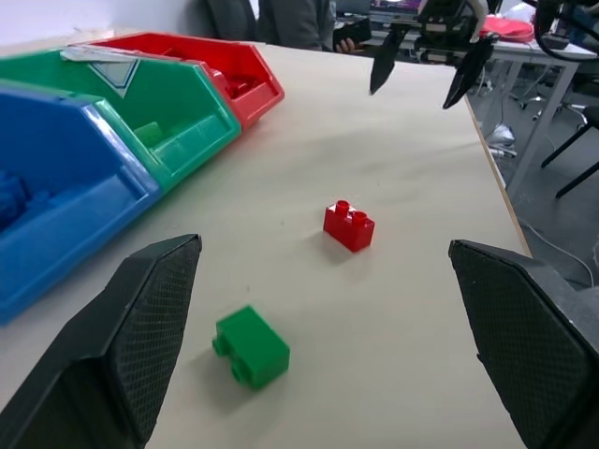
Along the viewing direction, how far away is the spot at pixel [473, 42]? I need it in mm. No need to be exact.
Answer:
Approximately 335 mm
what depth is the spot at pixel [221, 397] at
I need it in mm. No need to be exact.
Answer:
Approximately 150 mm
Looking at this photo, what's the depth of the spot at pixel [283, 325]? I need it in mm. No need to be exact.
Answer:
Approximately 180 mm
